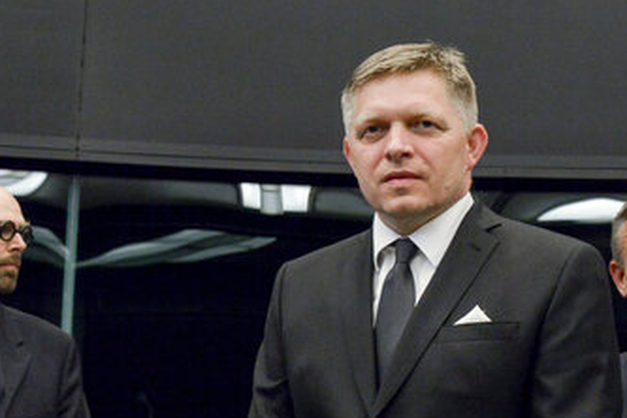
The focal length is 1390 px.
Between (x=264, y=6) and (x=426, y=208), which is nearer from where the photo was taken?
(x=426, y=208)

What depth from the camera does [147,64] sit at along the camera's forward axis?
526cm

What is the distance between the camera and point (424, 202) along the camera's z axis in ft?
7.40

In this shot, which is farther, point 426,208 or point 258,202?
point 258,202

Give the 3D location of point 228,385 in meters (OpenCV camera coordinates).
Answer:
(-0.31, 0.65, 5.10)

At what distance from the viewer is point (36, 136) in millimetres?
5137

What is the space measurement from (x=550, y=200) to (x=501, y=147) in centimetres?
27

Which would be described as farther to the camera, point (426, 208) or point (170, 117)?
point (170, 117)

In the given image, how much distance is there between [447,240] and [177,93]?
3067 mm

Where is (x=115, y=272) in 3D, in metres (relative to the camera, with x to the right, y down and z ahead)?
(-0.73, 0.23, 5.11)

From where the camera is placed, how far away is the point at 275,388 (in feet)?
7.60

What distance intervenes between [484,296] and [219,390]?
9.88ft

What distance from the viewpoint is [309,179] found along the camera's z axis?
5.23 metres

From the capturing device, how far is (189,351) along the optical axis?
16.7 ft

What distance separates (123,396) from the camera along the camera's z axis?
5056 millimetres

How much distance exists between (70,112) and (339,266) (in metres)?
3.02

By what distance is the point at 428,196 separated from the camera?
2.26 metres

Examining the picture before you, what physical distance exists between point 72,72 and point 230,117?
62cm

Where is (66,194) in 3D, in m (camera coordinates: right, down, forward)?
(-0.93, -0.05, 5.18)

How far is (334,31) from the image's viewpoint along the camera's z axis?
17.4 feet

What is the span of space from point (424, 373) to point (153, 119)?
3.24m
